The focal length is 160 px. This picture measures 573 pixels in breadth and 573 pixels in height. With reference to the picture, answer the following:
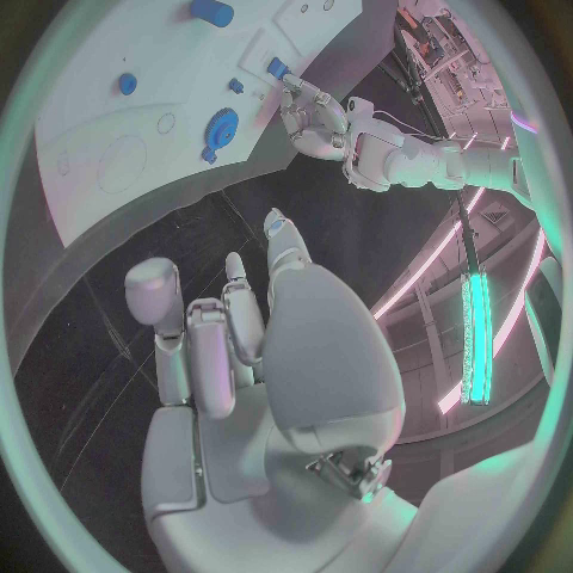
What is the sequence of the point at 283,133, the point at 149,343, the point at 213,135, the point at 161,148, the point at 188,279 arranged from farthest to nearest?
the point at 188,279 > the point at 149,343 > the point at 283,133 > the point at 213,135 > the point at 161,148

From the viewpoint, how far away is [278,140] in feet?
1.334

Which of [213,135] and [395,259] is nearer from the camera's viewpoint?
[213,135]

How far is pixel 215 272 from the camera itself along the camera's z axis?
2.538 ft

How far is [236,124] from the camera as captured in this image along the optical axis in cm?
20.6

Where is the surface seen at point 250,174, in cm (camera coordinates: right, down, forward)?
(-9.6, -27.9, 45.5)

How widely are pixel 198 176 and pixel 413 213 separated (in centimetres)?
108.5

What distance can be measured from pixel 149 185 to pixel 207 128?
0.347ft

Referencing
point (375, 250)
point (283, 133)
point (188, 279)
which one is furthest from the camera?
point (375, 250)

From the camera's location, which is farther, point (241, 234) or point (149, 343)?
point (241, 234)

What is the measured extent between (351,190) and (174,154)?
82.9cm

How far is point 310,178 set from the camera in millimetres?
757

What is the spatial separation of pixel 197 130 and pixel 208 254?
64.8 centimetres

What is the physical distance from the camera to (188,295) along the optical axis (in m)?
0.658

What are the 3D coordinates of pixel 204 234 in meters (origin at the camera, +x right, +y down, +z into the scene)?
(-0.395, -0.214, 0.770)

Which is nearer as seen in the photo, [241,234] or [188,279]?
[188,279]

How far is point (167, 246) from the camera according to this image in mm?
630

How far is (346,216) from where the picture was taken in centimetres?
82.5

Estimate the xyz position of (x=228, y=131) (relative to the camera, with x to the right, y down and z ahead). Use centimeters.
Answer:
(-8.0, -19.0, 19.8)

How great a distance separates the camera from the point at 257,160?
16.49 inches

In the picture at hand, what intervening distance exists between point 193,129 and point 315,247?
33.10 inches

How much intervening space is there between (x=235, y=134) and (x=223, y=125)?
0.237 ft

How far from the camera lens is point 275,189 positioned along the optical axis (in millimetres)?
808
